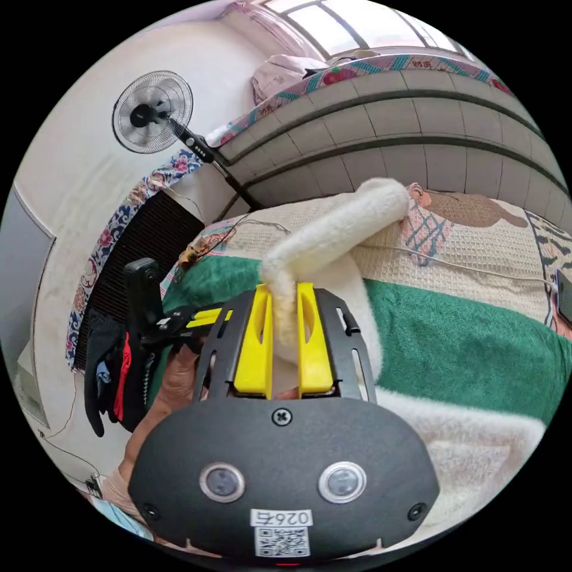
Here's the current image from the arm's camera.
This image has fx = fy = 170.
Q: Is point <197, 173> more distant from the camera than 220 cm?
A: no
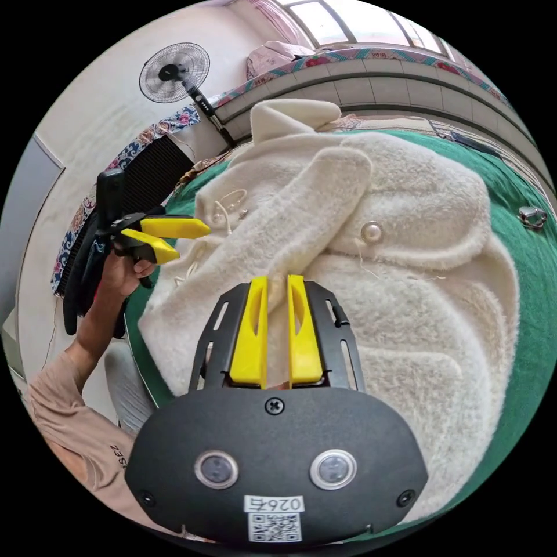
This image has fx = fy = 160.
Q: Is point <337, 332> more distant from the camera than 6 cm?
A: yes
